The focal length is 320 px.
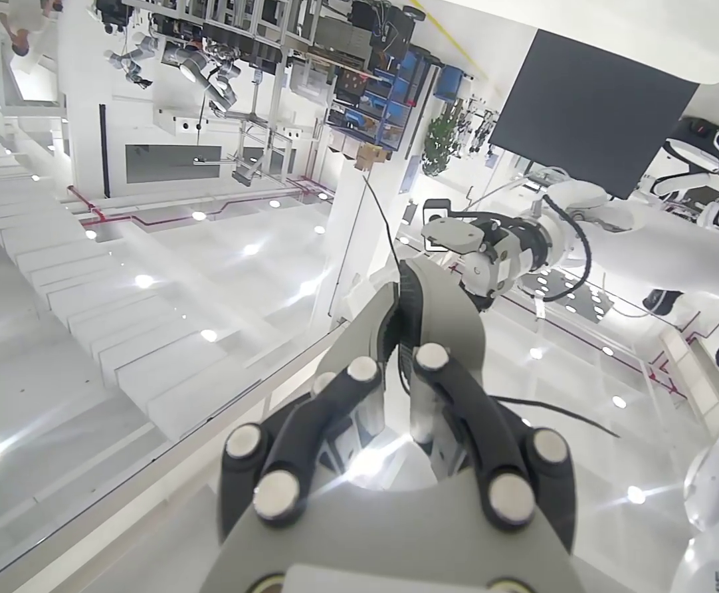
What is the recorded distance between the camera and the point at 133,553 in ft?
8.22

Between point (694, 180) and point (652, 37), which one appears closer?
point (652, 37)

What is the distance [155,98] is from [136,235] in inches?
74.19

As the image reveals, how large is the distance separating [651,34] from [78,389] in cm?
430.1

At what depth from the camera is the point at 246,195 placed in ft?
19.17

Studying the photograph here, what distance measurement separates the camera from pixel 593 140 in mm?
1322

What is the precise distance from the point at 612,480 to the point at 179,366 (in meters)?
5.26

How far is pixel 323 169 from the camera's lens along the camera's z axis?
20.915 ft

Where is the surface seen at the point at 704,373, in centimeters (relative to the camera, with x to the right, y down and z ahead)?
(527.0, 121.5, 417.2)

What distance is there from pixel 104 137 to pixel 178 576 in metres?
5.08

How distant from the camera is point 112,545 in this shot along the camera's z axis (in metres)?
2.48

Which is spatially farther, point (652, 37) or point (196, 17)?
point (196, 17)

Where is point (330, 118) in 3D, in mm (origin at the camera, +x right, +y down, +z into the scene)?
(-345, -2424, 4197)

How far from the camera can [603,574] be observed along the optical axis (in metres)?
2.94

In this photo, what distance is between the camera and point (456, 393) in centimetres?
7.8

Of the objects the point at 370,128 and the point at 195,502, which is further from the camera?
the point at 370,128

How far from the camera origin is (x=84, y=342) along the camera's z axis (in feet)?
10.78
